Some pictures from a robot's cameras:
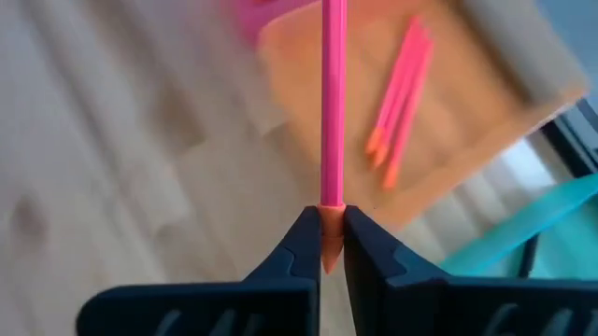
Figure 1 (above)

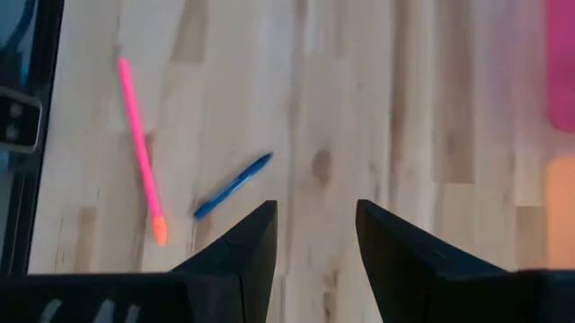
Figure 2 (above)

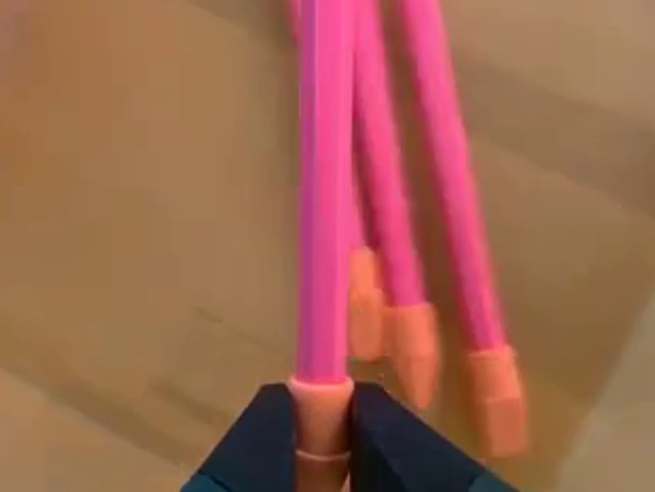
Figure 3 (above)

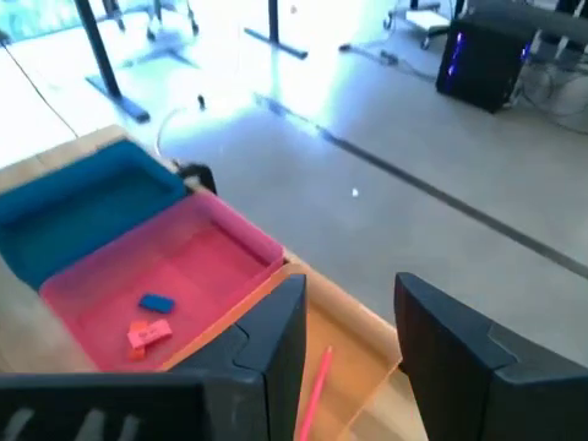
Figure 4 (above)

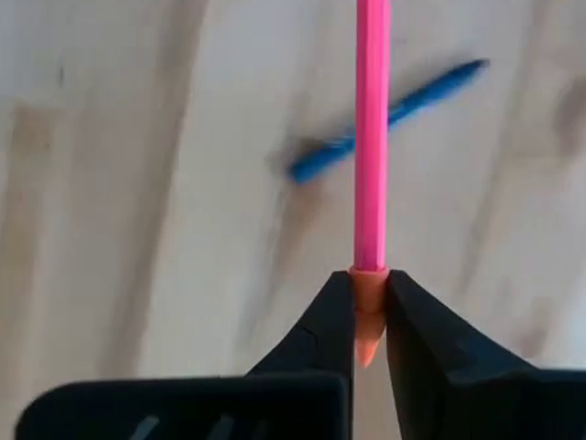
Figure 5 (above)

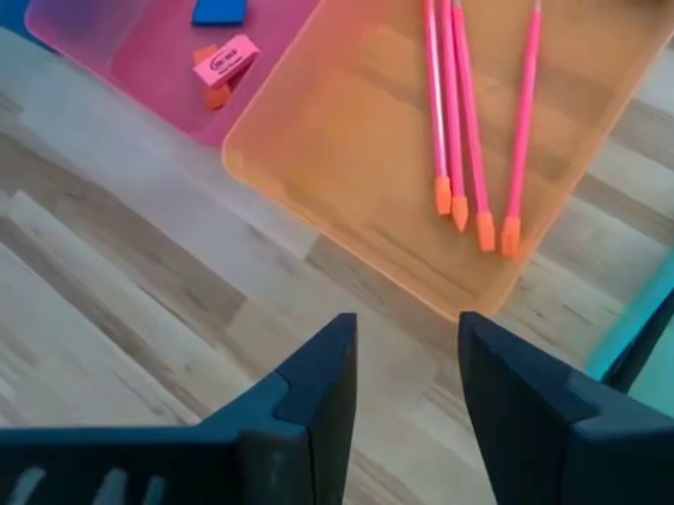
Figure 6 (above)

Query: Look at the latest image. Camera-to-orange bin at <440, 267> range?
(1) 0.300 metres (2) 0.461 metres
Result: 1
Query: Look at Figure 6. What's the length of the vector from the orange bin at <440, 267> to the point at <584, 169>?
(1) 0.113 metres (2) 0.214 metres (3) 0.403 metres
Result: 1
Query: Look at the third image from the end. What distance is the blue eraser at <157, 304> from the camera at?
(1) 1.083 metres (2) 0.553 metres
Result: 2
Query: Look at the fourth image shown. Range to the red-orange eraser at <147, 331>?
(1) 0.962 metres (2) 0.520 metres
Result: 2
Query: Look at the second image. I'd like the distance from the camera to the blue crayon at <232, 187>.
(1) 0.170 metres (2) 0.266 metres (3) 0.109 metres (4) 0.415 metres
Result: 2
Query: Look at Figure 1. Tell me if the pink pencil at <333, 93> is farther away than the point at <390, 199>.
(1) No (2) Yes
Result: 1
